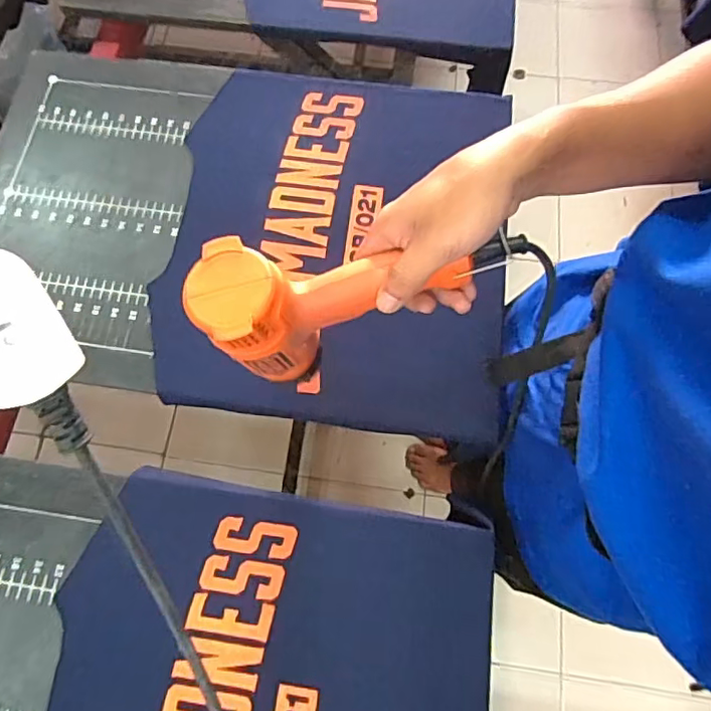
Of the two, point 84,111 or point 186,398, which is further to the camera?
point 84,111

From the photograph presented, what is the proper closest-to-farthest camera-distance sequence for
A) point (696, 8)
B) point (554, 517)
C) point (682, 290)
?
1. point (682, 290)
2. point (554, 517)
3. point (696, 8)

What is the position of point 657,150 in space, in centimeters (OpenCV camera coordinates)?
(19.8, -13.7, 37.1)

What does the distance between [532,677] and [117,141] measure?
4.333 ft

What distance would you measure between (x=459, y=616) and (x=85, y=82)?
725mm

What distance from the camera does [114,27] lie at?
28.98 inches

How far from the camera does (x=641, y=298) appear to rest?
0.372 metres

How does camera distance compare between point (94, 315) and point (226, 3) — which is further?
point (226, 3)

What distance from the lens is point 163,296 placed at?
1.978 feet

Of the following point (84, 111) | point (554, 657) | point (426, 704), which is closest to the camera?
point (426, 704)

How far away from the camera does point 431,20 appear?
27.02 inches

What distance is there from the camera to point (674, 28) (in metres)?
1.852

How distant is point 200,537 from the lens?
55.0 centimetres

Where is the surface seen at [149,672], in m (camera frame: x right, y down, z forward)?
(-0.176, 0.262, 0.531)

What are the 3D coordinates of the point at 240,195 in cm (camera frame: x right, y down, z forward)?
(-13.1, -18.5, 63.6)

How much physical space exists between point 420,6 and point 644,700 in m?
1.390

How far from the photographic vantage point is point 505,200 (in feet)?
1.129

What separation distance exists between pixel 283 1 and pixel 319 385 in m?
0.507

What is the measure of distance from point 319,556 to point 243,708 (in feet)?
0.431

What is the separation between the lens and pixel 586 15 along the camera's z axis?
181.4 cm

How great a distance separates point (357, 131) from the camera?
658 mm

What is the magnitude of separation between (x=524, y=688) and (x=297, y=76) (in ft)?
4.224

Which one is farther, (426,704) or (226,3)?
(226,3)
